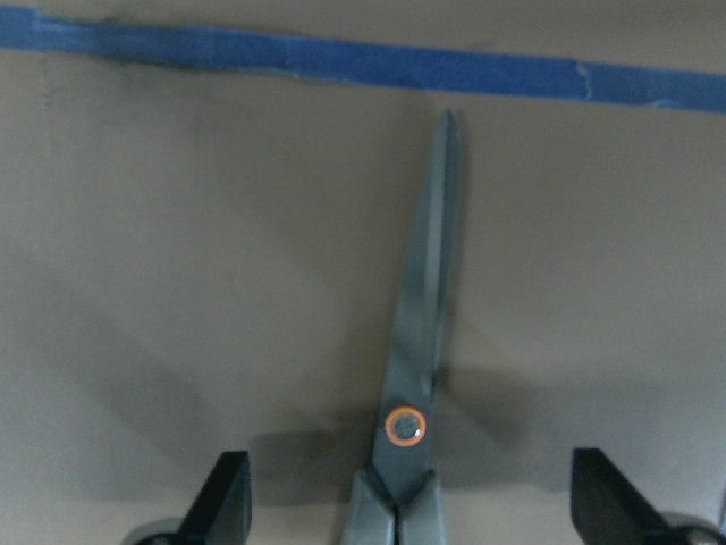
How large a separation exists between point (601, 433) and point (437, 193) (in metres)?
0.084

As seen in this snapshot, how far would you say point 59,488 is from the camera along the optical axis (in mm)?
144

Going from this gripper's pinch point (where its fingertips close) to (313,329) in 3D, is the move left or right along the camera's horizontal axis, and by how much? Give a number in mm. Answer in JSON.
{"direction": "left", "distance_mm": 27}

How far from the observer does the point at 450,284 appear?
14.2 centimetres

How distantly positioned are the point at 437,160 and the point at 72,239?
0.096 metres

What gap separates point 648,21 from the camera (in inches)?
5.31

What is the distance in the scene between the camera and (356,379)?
145 mm

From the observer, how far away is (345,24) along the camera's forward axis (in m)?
0.131

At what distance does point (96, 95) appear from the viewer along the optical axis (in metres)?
0.130

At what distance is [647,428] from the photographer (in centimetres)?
15.2

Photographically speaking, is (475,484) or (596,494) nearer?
(596,494)

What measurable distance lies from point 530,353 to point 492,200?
0.044m

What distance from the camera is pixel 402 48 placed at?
0.133 meters

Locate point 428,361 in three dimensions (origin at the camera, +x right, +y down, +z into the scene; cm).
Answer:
(1.6, 2.4, 14.1)

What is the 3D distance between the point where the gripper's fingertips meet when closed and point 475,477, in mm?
21

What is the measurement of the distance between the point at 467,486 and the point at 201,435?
0.252ft

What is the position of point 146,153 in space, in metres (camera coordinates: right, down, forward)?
(-0.056, -0.030, 0.133)

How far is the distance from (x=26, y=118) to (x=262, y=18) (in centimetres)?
6.4

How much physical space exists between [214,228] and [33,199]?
4.6cm

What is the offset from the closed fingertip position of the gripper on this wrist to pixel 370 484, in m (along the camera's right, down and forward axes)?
(-0.011, 0.000, -0.017)

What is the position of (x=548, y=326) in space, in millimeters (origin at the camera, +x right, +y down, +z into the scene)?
(50, 15, 145)

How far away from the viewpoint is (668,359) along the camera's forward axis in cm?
14.9
